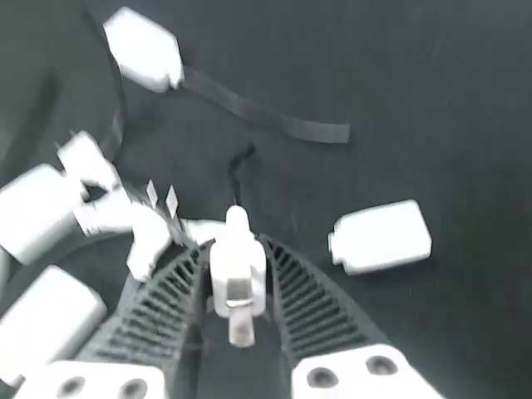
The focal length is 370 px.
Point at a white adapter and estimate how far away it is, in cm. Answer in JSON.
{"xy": [385, 236], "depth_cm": 21.3}
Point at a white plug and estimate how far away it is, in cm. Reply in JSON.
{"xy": [145, 50], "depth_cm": 26.7}
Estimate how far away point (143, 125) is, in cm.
26.0
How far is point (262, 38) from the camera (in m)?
0.291
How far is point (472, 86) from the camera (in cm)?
27.9
